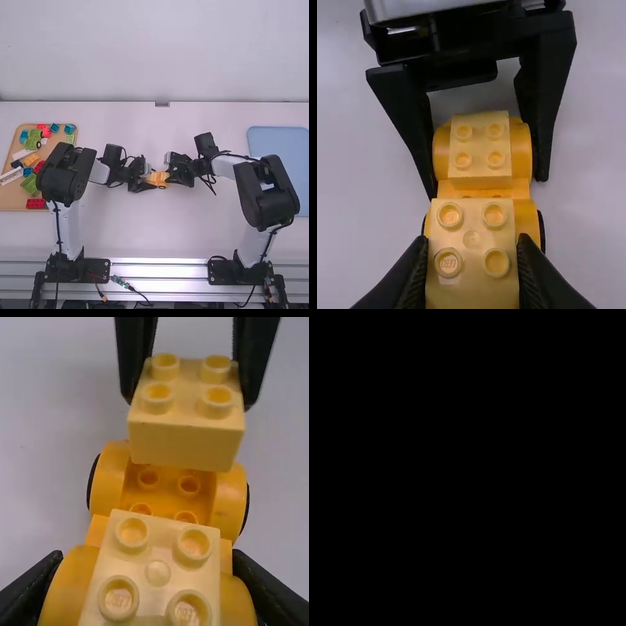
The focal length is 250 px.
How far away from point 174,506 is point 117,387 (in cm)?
11.7

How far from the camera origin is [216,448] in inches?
2.90

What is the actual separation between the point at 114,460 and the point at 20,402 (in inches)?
4.37

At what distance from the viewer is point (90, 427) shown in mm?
153

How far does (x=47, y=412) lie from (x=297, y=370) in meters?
0.194

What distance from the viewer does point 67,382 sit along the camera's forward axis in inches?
7.11

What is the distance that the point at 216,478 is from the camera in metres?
0.093

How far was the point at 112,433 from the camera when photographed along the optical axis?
0.151 meters

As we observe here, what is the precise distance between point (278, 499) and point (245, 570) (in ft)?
0.216

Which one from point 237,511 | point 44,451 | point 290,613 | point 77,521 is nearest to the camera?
point 290,613

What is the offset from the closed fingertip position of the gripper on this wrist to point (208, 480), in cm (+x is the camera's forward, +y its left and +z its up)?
(0.5, -2.5, 3.2)

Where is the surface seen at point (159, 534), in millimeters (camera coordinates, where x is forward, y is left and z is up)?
(69, -1, -18)

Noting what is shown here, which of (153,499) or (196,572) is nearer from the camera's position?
(196,572)

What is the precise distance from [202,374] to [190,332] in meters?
0.191

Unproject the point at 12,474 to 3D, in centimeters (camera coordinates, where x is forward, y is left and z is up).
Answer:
(12.8, 7.5, -0.2)

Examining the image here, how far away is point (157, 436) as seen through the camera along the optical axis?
0.073 metres

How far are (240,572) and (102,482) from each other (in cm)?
5.5

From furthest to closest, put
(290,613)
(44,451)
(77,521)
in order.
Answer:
(44,451), (77,521), (290,613)

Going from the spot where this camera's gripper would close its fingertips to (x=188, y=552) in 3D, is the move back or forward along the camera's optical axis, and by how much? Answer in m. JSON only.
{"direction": "back", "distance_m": 0.027}

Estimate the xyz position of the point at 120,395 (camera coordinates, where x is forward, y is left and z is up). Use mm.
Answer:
(175, 24, 53)

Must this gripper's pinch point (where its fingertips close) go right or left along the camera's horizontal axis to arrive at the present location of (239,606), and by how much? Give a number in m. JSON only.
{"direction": "right", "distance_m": 0.026}

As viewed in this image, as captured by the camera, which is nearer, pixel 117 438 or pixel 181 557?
pixel 181 557

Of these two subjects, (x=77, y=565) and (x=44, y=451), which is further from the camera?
(x=44, y=451)

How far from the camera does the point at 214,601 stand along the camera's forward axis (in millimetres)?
60

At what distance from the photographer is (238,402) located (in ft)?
0.241

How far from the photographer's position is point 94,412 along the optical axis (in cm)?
16.2

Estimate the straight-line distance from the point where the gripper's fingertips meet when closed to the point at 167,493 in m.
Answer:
0.029
